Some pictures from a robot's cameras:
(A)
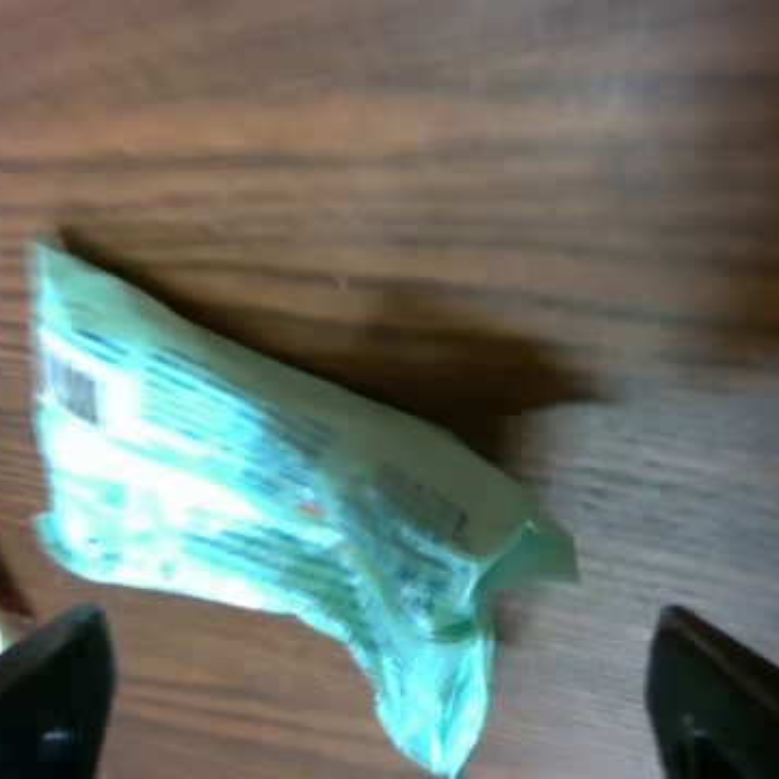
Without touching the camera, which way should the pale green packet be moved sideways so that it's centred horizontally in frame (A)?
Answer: Right
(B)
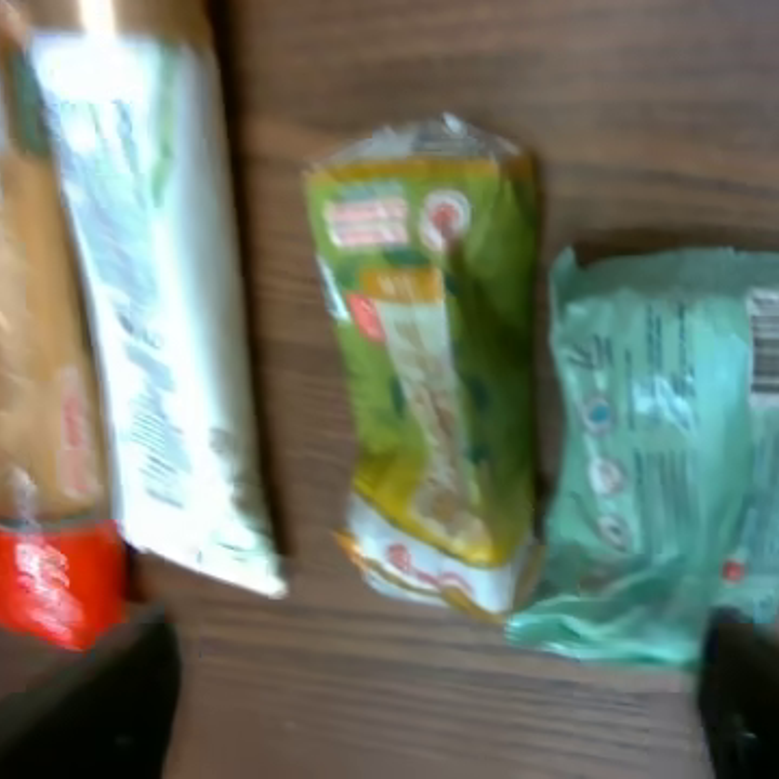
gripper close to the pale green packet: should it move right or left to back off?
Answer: Left
